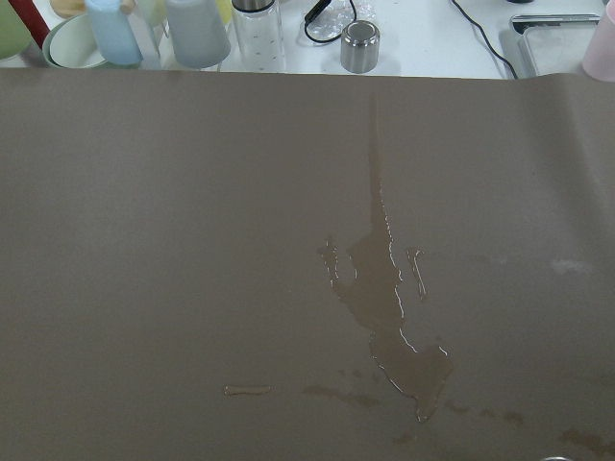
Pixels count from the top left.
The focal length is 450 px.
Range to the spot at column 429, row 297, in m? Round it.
0.39 m
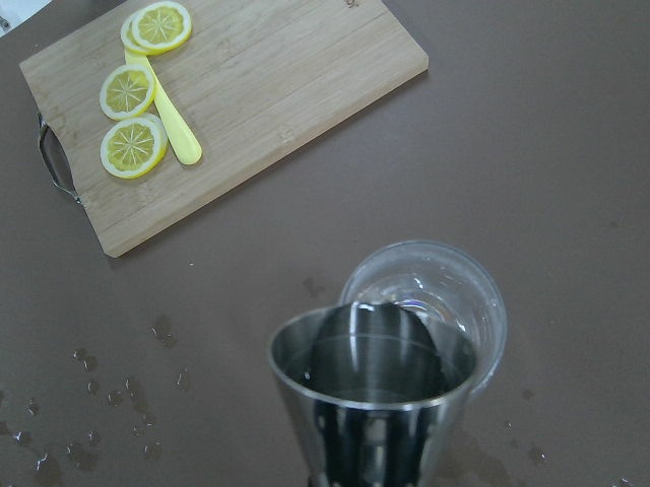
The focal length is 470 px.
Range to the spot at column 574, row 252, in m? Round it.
0.37 m
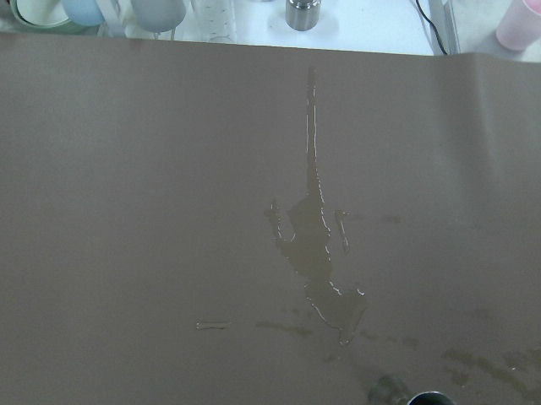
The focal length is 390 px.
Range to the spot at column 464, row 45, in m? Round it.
0.60 m
